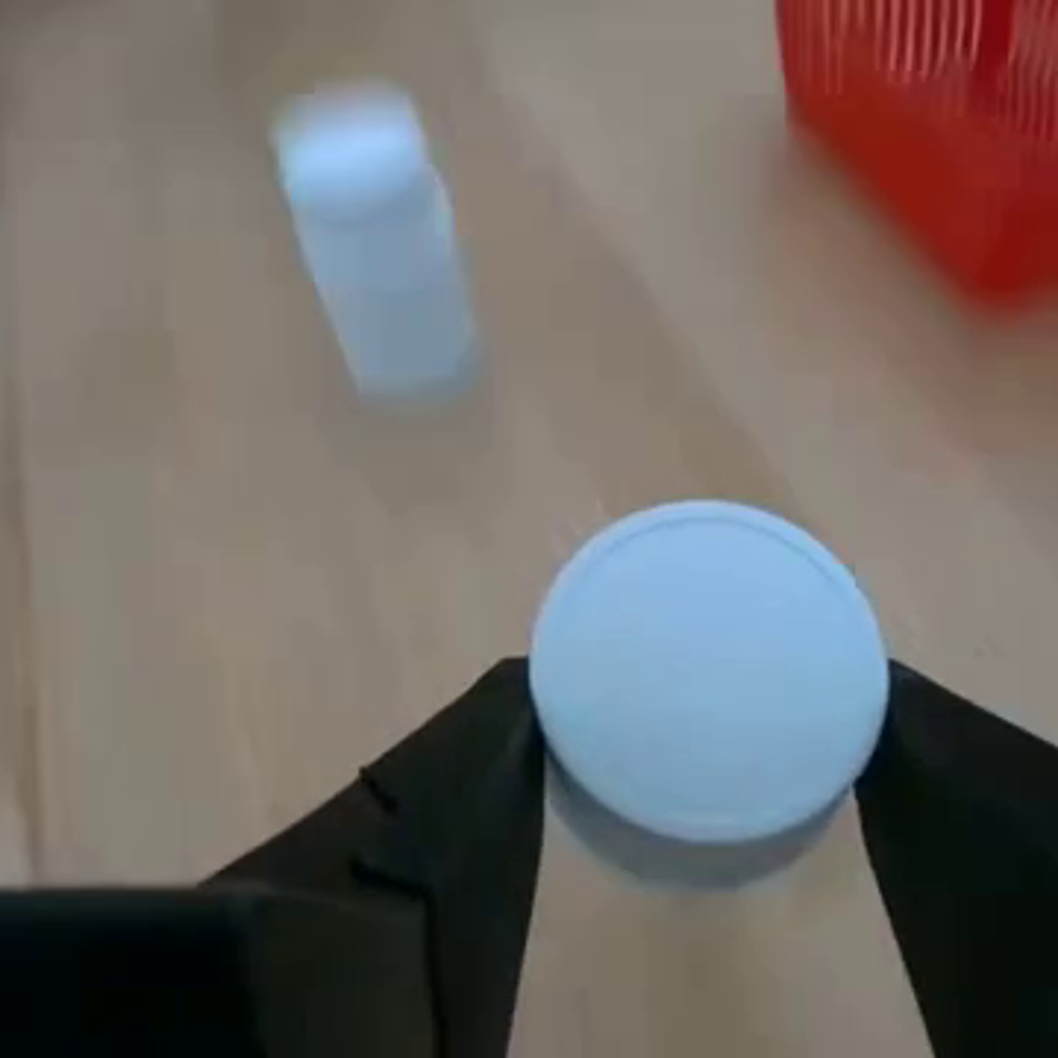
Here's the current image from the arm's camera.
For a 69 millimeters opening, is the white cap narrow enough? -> yes
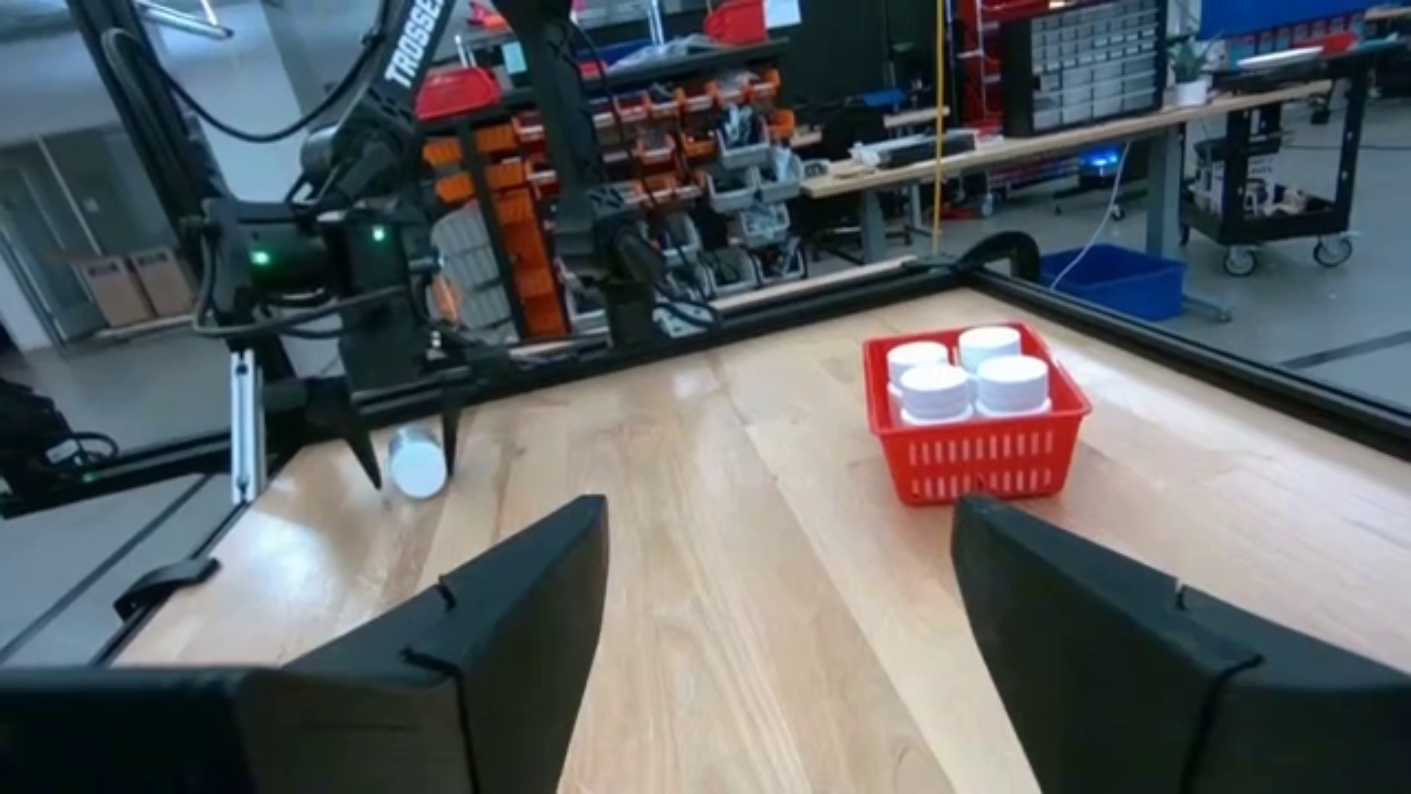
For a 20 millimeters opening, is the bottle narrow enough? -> no
